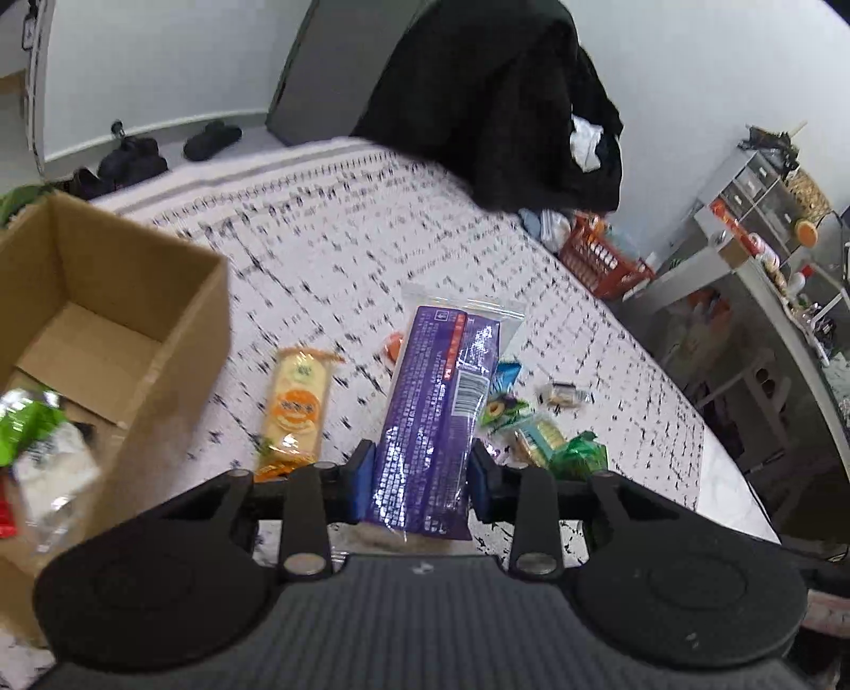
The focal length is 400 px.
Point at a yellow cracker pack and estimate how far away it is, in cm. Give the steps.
Location: (298, 408)
Edge pixels: (264, 409), (323, 423)
Size in pixels = √((323 - 264)² + (423 - 409)²) = 61 px
Real size ≈ 3.7 cm
Depth = focal length · real size / size in pixels = 400 · 3.7 / 61 = 24.3 cm
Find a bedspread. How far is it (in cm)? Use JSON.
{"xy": [340, 249], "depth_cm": 35.9}
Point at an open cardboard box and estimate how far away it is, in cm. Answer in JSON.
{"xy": [176, 339], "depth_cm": 14.2}
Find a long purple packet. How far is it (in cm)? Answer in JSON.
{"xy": [436, 419], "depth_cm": 14.9}
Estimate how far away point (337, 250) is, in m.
0.356
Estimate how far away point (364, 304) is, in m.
0.336
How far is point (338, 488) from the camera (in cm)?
9.7
